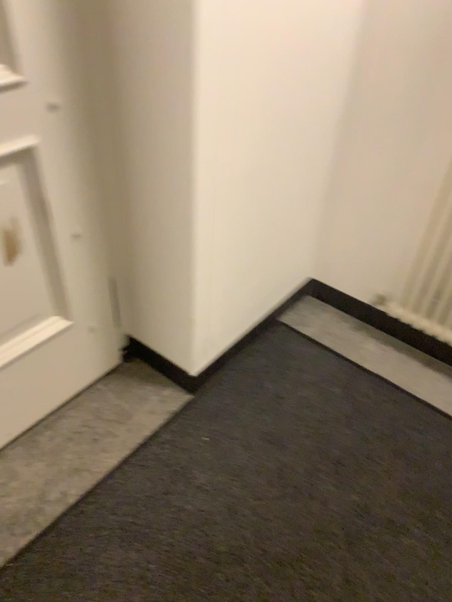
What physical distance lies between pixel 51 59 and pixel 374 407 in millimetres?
1422

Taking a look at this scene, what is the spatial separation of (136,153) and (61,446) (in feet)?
3.05

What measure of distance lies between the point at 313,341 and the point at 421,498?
688 mm

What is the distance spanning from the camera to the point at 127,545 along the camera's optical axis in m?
1.32

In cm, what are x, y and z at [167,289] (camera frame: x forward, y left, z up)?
(153, 18, 2)

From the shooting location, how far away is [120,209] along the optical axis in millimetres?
1479

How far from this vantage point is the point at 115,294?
1.67m

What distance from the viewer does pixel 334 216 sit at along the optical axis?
192cm

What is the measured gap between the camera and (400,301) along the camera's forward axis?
1.87 meters

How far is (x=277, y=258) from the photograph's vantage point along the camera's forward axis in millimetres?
1841

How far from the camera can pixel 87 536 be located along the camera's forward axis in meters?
1.34

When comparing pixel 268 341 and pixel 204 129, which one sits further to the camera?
pixel 268 341

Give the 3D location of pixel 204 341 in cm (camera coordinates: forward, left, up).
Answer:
(167, 7, -16)

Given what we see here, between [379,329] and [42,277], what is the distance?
1.31m

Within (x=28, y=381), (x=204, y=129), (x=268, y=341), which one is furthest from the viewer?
(x=268, y=341)

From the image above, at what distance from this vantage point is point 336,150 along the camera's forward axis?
5.86ft

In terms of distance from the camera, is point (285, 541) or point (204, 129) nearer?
point (204, 129)

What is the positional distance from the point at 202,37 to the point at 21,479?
1.29 meters

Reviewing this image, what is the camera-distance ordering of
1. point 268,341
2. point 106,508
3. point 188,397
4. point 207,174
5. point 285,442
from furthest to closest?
1. point 268,341
2. point 188,397
3. point 285,442
4. point 106,508
5. point 207,174

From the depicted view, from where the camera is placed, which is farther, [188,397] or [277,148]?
[188,397]

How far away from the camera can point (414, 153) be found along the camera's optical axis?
5.26 feet

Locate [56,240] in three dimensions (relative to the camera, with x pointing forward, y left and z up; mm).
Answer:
(1335, 454, 147)

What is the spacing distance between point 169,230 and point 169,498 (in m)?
0.77
